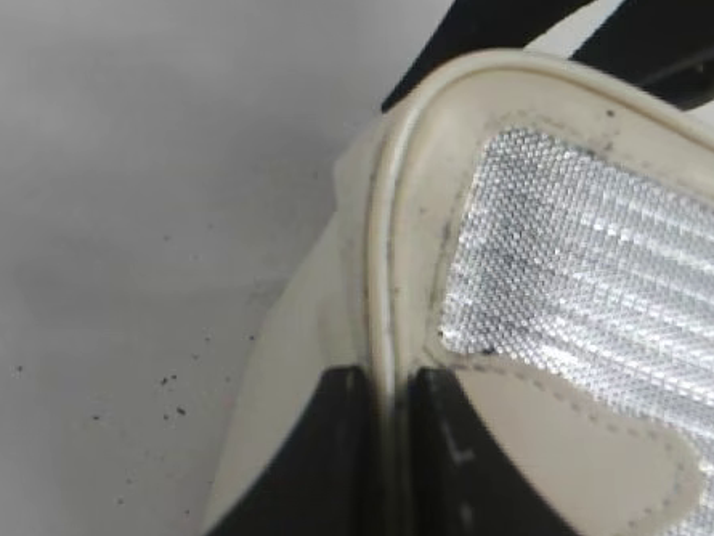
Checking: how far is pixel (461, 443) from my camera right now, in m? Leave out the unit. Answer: 0.095
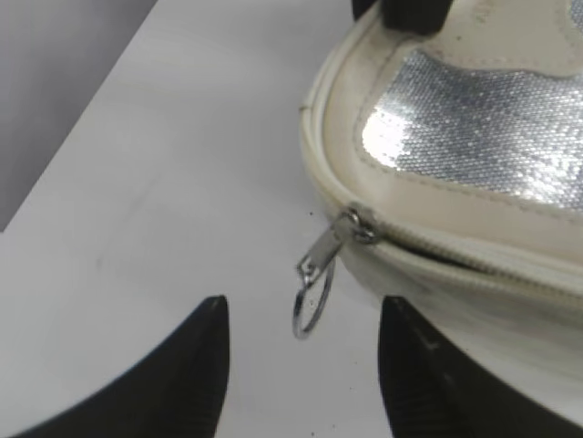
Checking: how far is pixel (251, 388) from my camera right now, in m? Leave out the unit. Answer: 0.242
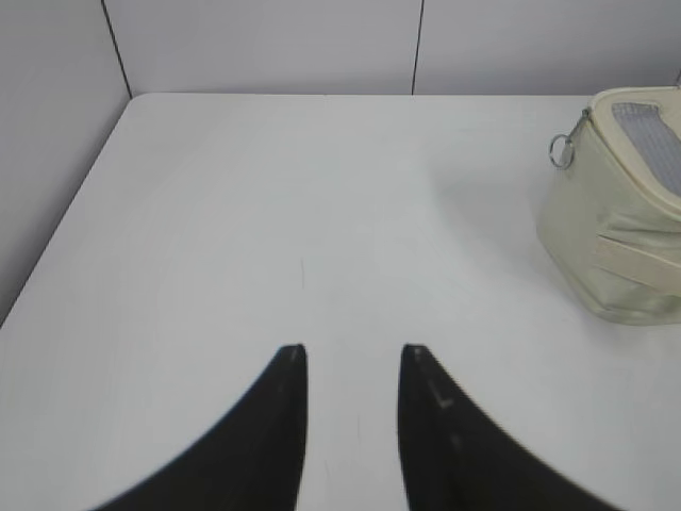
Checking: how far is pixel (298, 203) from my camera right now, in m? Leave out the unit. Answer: 0.549
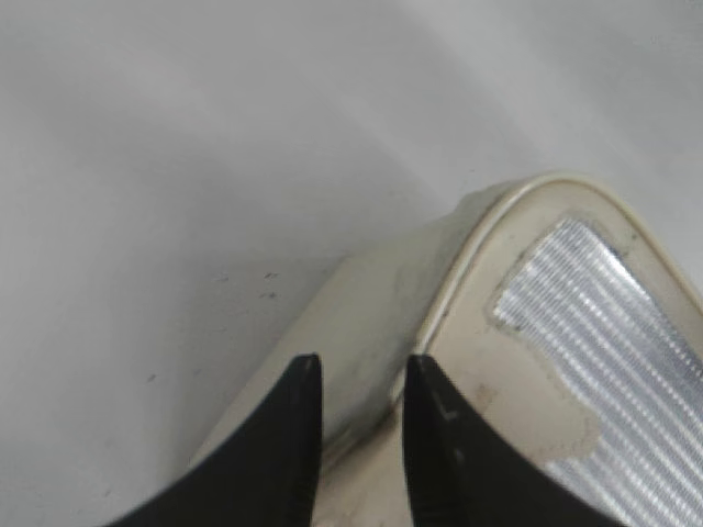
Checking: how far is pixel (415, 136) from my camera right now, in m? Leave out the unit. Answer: 0.318
